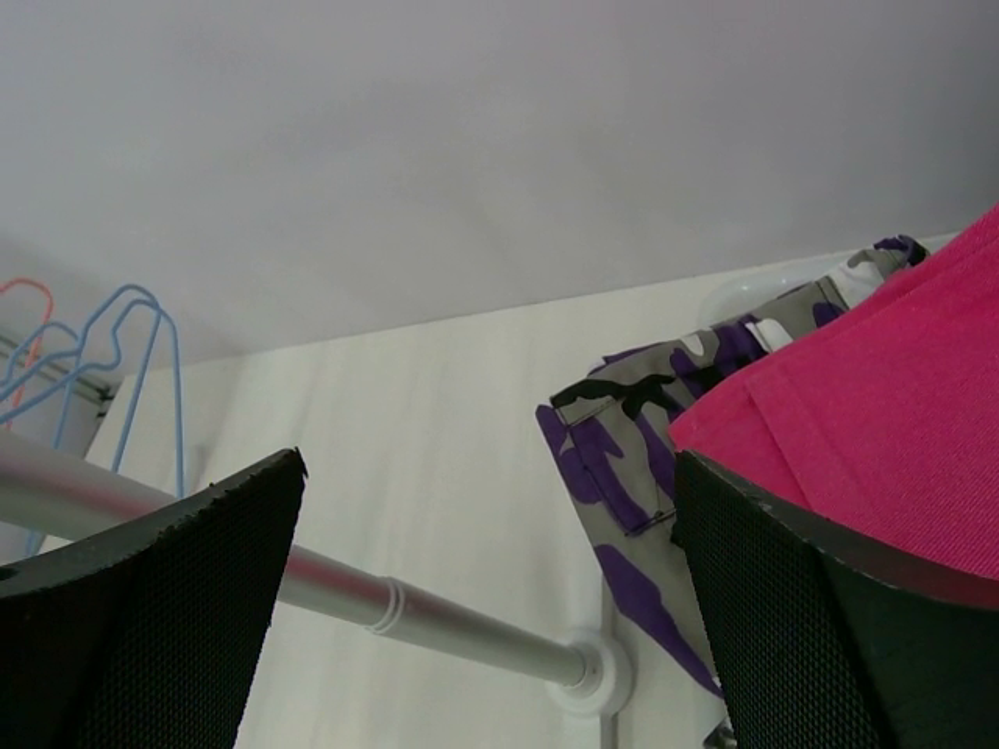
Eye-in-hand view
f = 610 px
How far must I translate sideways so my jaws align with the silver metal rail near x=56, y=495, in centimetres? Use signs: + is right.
-10.4
